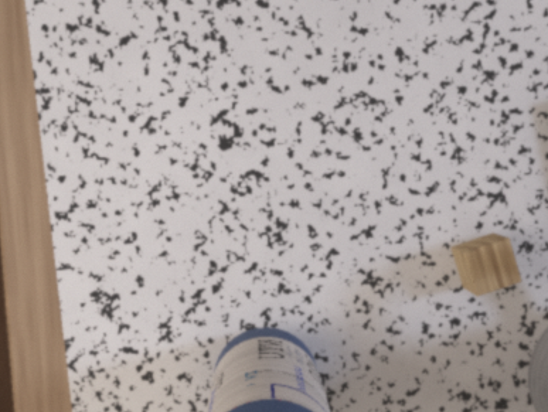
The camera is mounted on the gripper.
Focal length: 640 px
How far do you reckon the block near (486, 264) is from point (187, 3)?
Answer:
It's about 0.154 metres.
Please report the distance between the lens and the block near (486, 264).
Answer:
0.250 metres or so.
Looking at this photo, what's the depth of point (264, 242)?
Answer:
Looks like 0.265 metres.
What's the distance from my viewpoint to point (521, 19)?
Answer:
Point (521, 19) sits about 0.262 metres away.
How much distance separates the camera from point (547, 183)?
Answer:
The camera is 0.267 metres from point (547, 183).
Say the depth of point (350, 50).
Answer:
It's about 0.261 metres away.
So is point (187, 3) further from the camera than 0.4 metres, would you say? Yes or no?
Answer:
no
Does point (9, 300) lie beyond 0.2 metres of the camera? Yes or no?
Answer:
yes
